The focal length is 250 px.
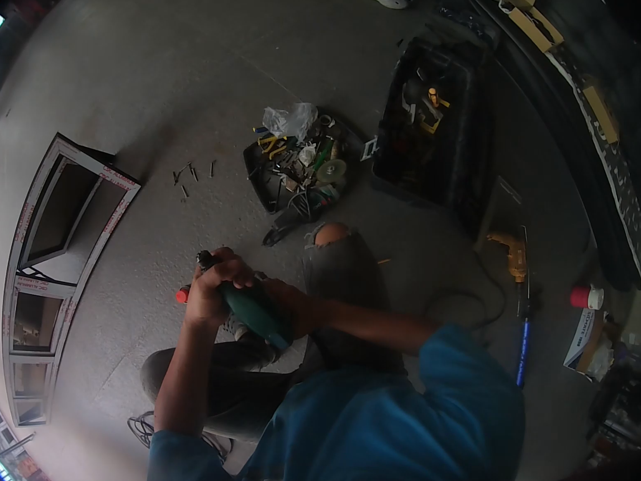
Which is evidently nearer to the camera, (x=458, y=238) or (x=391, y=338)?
(x=391, y=338)

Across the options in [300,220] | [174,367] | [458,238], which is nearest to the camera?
[174,367]

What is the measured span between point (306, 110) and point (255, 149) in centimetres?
20.7

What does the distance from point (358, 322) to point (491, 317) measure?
775mm

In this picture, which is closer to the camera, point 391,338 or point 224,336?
point 391,338

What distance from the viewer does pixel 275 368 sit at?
775mm

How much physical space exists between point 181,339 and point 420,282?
737 millimetres

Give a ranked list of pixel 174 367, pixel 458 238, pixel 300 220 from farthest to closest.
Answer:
pixel 458 238, pixel 300 220, pixel 174 367

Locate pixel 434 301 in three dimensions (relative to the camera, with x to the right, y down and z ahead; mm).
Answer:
(406, 214, 818)

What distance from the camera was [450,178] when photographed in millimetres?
667

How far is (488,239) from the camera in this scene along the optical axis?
2.628 ft

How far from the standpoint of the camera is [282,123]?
2.093 feet

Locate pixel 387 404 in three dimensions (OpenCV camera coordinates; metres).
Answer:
(0.084, 0.200, 0.256)

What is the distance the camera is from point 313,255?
52.1 centimetres

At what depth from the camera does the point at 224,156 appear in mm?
787

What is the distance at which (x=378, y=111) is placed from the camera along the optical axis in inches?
31.77

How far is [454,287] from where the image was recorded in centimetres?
81.8

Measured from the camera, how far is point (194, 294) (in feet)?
0.926

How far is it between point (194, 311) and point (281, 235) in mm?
454

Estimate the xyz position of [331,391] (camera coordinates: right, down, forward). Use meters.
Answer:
(0.019, 0.236, 0.345)

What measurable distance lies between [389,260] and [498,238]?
0.475 meters

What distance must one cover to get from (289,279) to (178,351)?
51.0 cm

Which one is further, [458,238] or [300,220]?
[458,238]
